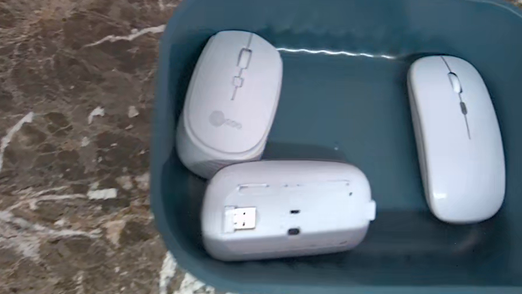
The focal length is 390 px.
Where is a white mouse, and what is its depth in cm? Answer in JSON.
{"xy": [451, 103], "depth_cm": 27.0}
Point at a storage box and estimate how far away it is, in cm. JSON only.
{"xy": [350, 34], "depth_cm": 28.1}
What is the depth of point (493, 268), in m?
0.237
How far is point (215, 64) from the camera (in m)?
0.259
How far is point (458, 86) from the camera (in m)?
0.275
